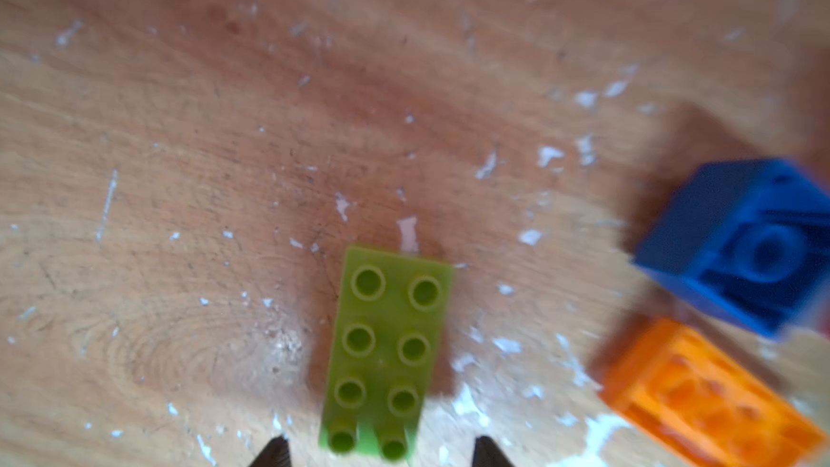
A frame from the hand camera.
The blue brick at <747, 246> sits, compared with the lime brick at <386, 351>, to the right in the photo.
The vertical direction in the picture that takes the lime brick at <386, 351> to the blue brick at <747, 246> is up.
